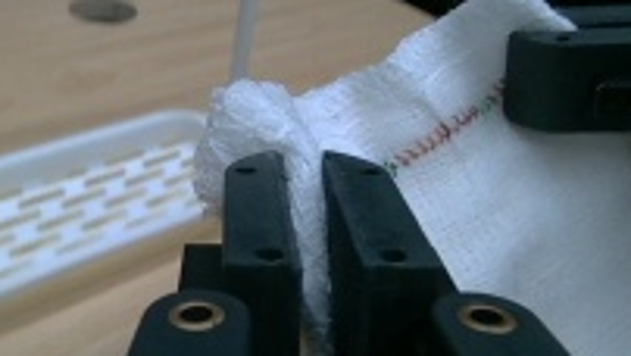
If you stretched a string from the spot at (423, 148) straight to the spot at (379, 298), how long would it be? No need to be exact.

3in.

depth from camera for the spot at (379, 298)
No need to be exact.

3in.

ok so the spot at (610, 251) and the spot at (357, 201), which one is further away from the camera in this shot

The spot at (610, 251).

what's the real distance the spot at (126, 42) to the spot at (476, 29)
No need to be exact.

13in.

Find the distance between the spot at (126, 42) and the camera. No need to be exact.

18in.

Seen from the camera, which is farther off, the spot at (476, 29) or the spot at (176, 192)?

The spot at (176, 192).

